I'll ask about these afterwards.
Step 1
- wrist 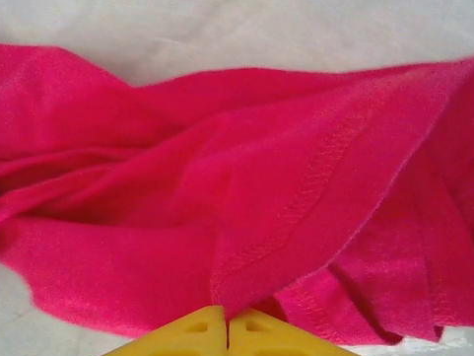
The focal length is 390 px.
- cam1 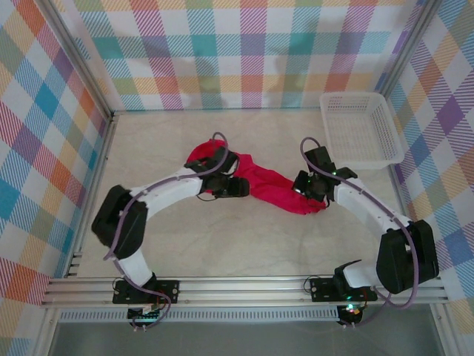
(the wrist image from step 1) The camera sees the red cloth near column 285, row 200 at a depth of 0.113 metres.
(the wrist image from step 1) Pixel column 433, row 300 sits 0.139 metres from the camera.
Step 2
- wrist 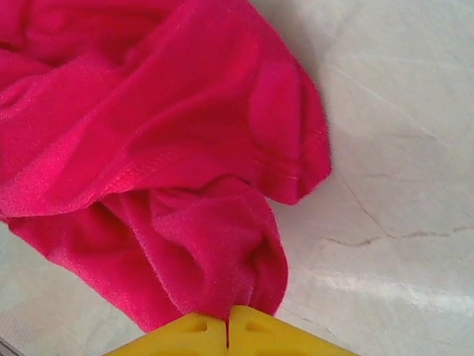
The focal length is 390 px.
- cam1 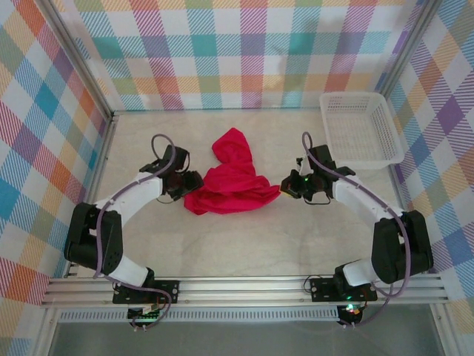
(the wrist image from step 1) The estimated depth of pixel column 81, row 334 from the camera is 0.231 metres.
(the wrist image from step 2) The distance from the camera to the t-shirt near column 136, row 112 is 0.159 metres.
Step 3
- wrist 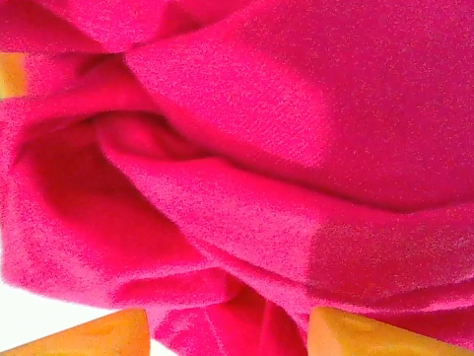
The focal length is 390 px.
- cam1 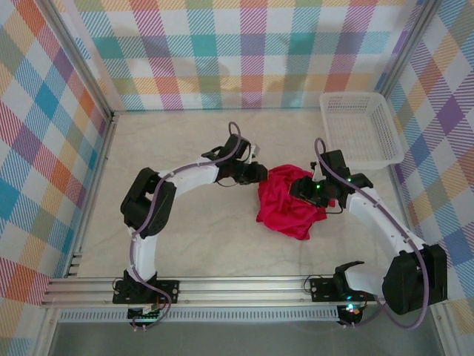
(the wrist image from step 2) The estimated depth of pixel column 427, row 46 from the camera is 0.143 metres.
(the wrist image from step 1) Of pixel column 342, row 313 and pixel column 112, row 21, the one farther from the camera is pixel column 112, row 21.
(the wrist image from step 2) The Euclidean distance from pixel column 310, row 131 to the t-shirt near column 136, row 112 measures 0.074 metres.
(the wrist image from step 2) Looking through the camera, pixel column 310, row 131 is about 0.170 metres away.
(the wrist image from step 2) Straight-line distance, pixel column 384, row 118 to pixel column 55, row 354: 0.487 metres.
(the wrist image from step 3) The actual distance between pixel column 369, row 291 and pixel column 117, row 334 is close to 0.062 metres.
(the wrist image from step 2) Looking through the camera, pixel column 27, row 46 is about 0.192 metres away.
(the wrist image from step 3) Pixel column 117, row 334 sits 0.075 metres from the camera.
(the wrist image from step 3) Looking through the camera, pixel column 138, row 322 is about 0.084 metres away.
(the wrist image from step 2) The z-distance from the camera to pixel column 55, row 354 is 0.467 metres.
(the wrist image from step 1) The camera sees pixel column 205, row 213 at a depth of 0.152 metres.
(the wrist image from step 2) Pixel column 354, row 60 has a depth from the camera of 0.160 metres.
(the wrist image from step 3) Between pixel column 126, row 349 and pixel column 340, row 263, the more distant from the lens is pixel column 340, row 263.
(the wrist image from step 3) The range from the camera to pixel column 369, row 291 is 0.098 metres.
